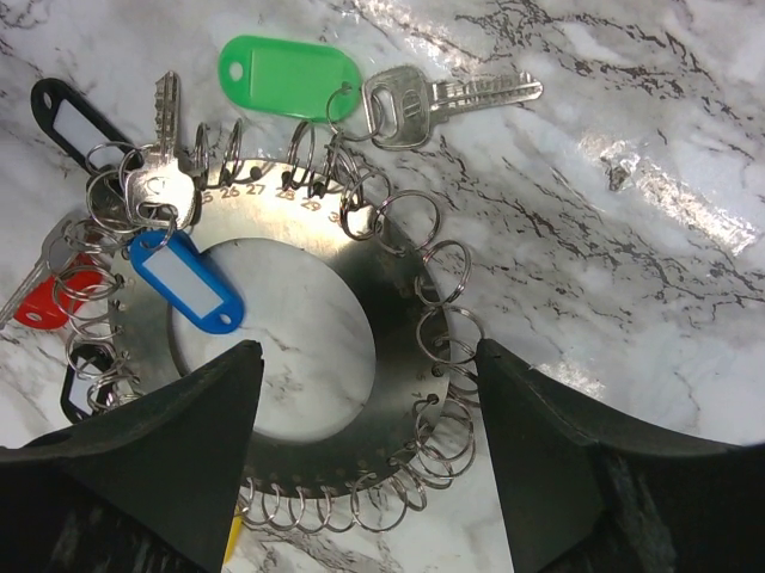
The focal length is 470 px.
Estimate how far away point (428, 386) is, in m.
0.17
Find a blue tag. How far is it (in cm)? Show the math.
Location: (173, 269)
Endpoints: (142, 234), (236, 328)
Apparent size = √((236 − 142)² + (328 − 234)²) = 133 px
True size ≈ 4.8 cm
Depth = focal length × true size / apparent size = 470 × 4.8 / 133 = 17.0 cm
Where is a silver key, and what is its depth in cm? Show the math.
Location: (155, 185)
Endpoints: (161, 79), (161, 227)
Apparent size = 227 − 79 = 148 px
True size ≈ 5.2 cm
Depth = focal length × true size / apparent size = 470 × 5.2 / 148 = 16.5 cm
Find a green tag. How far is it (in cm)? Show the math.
Location: (275, 76)
Endpoints: (284, 114), (294, 42)
Apparent size = √((294 − 284)² + (114 − 42)²) = 73 px
True size ≈ 2.2 cm
Depth = focal length × true size / apparent size = 470 × 2.2 / 73 = 14.2 cm
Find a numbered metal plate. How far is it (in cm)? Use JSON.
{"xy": [258, 209], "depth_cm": 16.7}
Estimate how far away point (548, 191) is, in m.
0.14
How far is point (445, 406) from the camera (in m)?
0.18
